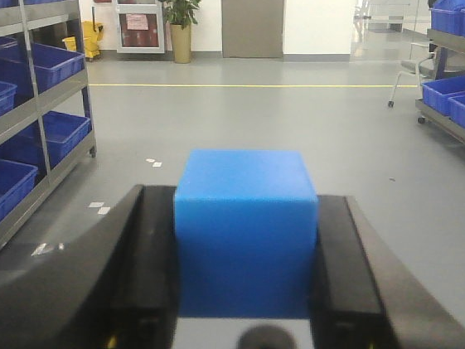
Checking: how far is the blue block at 247,204 from my camera right now?
=> Somewhere near 8.9 cm.
Width of the blue block at 247,204 please.
=> 3.1 cm
